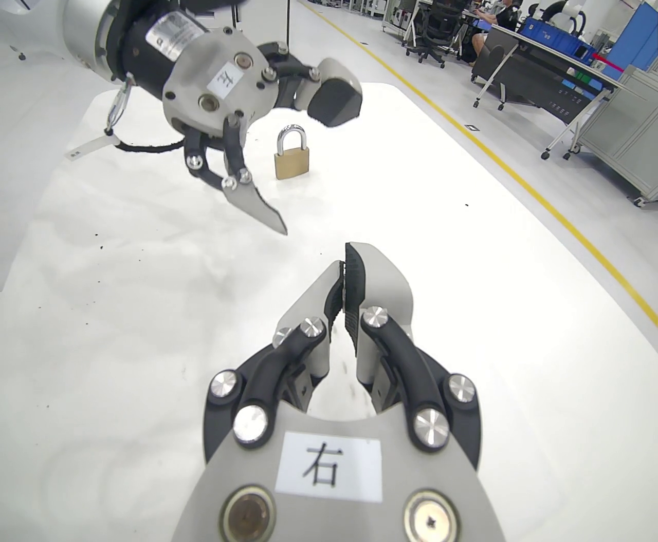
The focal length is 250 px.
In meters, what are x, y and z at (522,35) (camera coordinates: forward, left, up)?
(2.123, -1.851, 2.221)

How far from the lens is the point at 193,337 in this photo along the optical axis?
0.185m

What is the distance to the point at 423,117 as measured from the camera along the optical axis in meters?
0.455

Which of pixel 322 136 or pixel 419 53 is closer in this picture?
pixel 322 136

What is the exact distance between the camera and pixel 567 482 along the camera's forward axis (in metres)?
0.143

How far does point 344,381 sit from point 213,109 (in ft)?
0.672

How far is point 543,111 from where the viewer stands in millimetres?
2900

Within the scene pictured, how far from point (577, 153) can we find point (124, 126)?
354.2cm

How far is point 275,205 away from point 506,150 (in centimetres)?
264.6

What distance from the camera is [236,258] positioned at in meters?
0.230

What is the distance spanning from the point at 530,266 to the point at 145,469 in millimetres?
371

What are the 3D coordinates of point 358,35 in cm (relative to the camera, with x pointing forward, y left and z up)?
(408.2, -47.1, 404.1)

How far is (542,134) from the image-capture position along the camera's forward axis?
2.446m

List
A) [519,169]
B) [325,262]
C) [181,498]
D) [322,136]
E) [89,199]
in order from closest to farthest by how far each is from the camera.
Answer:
1. [181,498]
2. [325,262]
3. [89,199]
4. [322,136]
5. [519,169]

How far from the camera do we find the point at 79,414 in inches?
5.81

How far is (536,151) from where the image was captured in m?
2.199

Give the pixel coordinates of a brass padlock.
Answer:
[292, 156]

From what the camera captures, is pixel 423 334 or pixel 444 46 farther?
pixel 444 46

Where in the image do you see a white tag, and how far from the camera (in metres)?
(87,149), 0.300 metres
